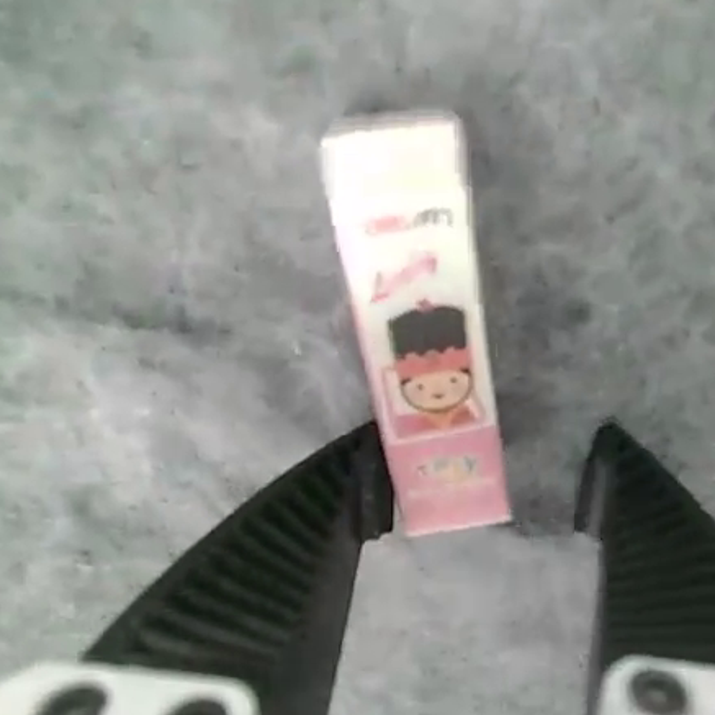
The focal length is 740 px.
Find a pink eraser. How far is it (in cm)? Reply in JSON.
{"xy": [395, 167], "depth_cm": 8.5}
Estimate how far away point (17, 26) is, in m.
0.094
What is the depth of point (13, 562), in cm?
13.2
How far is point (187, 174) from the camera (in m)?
0.102
